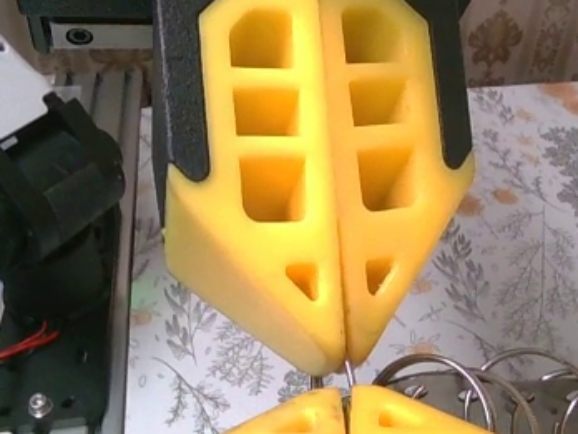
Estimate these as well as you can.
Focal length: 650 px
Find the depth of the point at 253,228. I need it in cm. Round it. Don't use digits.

ten centimetres

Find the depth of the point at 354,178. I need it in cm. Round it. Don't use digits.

ten centimetres

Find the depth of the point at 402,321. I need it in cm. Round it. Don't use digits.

forty-six centimetres

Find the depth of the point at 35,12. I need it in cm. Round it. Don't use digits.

fourteen centimetres

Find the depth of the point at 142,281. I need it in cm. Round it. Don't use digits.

forty-nine centimetres

